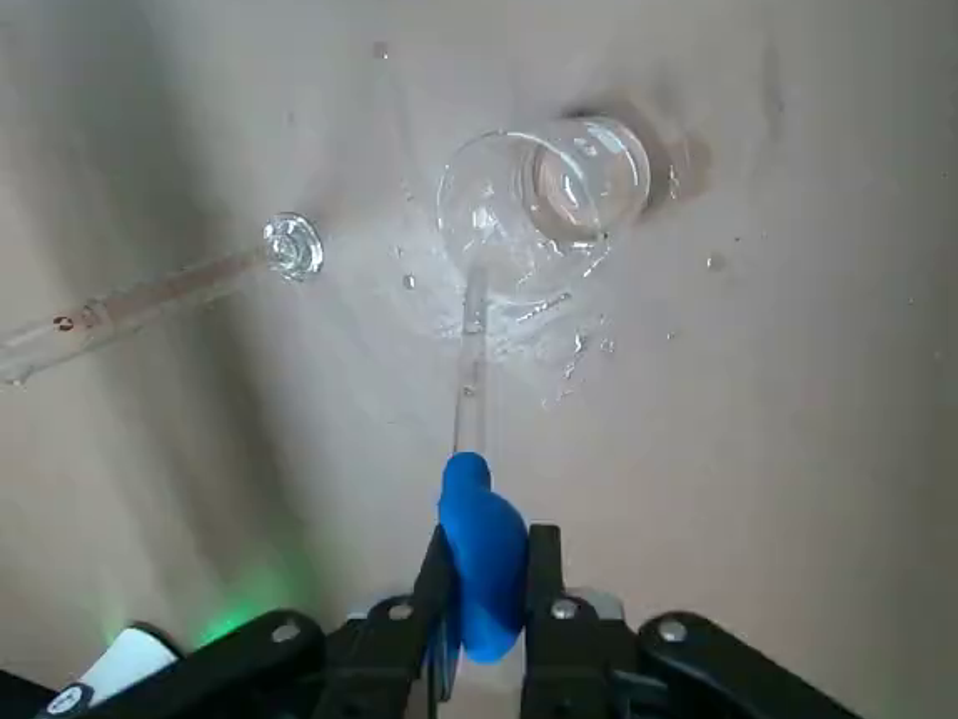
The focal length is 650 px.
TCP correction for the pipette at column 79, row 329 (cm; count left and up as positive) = [+26.6, +2.7]
